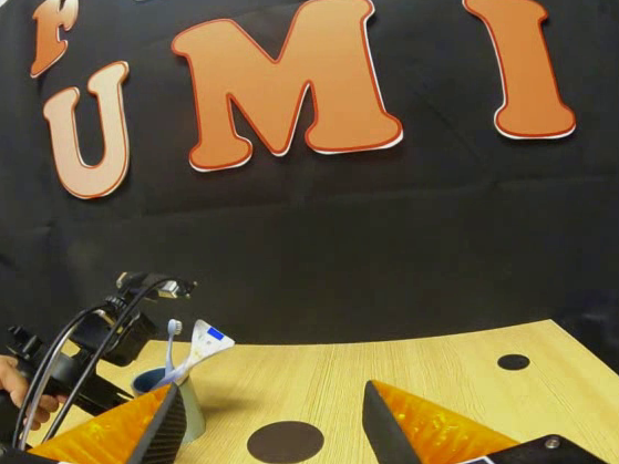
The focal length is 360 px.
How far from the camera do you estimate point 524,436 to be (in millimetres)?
282

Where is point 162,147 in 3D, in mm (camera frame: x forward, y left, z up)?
(607, 271, 181)

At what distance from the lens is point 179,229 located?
0.639 m

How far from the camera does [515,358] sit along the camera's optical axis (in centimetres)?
46.2

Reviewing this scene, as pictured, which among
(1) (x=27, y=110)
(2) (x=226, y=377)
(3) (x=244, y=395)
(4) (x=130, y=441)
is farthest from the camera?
(1) (x=27, y=110)

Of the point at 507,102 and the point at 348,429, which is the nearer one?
the point at 348,429

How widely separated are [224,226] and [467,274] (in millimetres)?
434

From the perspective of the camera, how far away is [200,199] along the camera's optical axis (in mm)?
616

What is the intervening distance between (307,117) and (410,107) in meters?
0.164

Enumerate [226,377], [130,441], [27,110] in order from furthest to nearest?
[27,110]
[226,377]
[130,441]

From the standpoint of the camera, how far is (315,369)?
0.537 meters

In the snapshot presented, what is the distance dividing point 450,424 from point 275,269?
0.533m

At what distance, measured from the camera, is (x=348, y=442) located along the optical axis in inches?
13.54

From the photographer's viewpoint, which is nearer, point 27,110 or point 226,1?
point 226,1

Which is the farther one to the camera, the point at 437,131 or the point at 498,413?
the point at 437,131

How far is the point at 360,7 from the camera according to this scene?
0.473 m

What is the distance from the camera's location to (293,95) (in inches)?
21.06

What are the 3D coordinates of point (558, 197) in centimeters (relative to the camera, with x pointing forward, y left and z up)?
(48.5, -42.1, 6.6)

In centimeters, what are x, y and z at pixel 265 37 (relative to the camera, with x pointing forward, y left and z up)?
(51.7, 6.4, 37.7)

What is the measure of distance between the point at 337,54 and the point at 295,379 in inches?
22.93

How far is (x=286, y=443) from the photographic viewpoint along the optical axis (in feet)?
1.143

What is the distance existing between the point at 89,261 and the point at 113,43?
571mm

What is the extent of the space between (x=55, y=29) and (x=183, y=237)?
0.742 metres
